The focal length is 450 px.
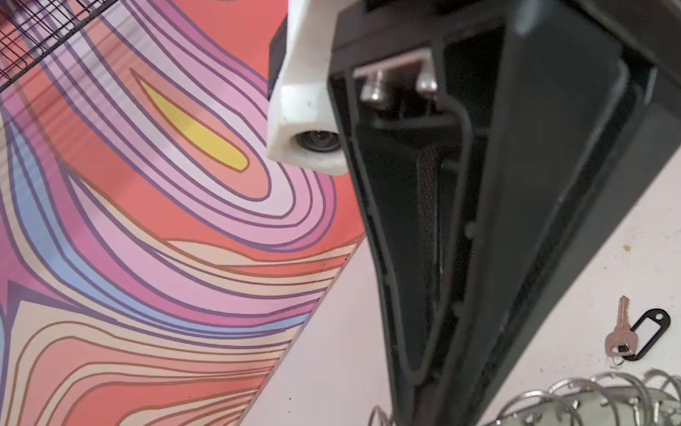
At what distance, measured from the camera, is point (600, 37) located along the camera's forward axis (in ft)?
0.194

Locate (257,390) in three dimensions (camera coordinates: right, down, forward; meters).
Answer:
(-0.104, 0.227, 0.647)

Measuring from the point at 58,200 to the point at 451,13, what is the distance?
56.4 centimetres

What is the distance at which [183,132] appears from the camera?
0.601 metres

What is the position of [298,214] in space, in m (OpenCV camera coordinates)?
(-0.052, 0.003, 0.672)

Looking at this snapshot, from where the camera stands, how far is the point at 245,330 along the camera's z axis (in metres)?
0.642

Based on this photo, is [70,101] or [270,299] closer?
[70,101]

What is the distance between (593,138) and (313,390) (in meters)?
0.526

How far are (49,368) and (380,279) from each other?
55.5cm

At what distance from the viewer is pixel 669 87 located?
67 millimetres

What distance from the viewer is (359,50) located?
0.317ft

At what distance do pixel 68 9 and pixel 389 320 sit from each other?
0.550m

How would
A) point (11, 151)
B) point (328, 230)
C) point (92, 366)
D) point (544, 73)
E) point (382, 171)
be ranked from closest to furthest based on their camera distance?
1. point (544, 73)
2. point (382, 171)
3. point (11, 151)
4. point (92, 366)
5. point (328, 230)

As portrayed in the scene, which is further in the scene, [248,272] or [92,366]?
[248,272]

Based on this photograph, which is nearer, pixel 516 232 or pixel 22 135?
pixel 516 232

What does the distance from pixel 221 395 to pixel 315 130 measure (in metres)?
0.551

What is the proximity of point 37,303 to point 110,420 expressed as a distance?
143 mm

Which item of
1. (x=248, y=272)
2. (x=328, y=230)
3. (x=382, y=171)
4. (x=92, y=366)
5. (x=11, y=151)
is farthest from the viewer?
(x=328, y=230)

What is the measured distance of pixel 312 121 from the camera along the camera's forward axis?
0.156m

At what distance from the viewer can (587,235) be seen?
75mm

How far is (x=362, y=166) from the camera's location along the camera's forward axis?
0.340 feet

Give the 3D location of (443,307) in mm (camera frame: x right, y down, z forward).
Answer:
(19, 17, 82)

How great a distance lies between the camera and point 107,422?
22.67 inches
